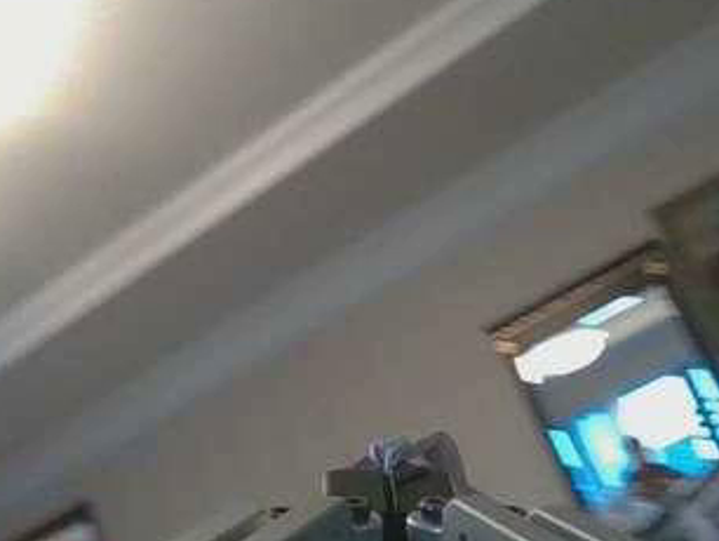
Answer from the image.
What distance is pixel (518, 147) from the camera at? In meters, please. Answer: 3.71 metres
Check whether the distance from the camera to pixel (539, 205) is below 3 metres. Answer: no
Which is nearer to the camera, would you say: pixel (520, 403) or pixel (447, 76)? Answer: pixel (447, 76)
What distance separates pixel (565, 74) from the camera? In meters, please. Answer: 3.34 metres
